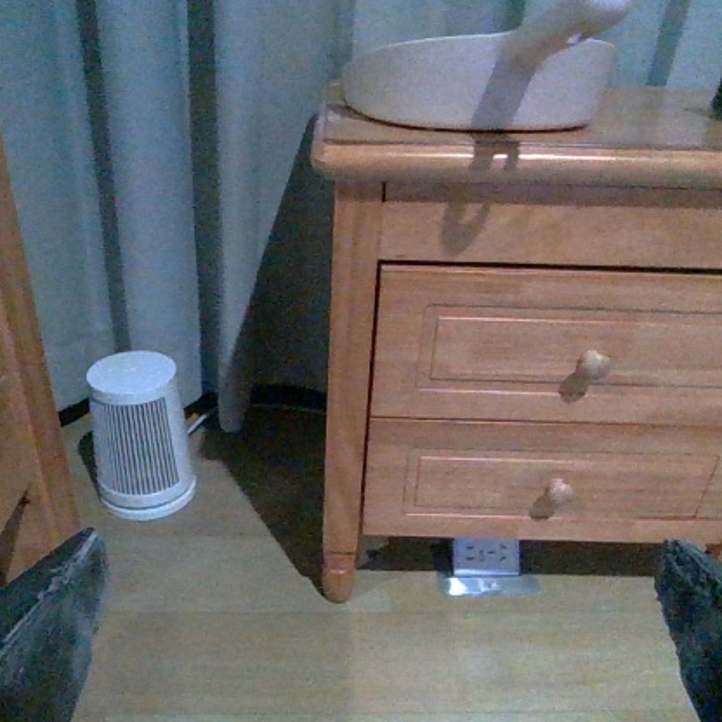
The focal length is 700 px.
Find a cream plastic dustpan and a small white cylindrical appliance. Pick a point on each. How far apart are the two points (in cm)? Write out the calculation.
Cream plastic dustpan: pixel (537, 75), depth ≈ 53.3 cm
Small white cylindrical appliance: pixel (139, 434), depth ≈ 85.5 cm
Gap across the image ≈ 48.4 cm
Depth gap = 85.5 - 53.3 = 32.2 cm
Straight-line distance = sqrt(gap across the image^2 + depth gap^2) = sqrt(48.4^2 + 32.2^2) = 58.1 cm
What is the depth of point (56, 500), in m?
0.666
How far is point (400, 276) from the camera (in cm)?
57.7
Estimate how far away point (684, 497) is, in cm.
69.9
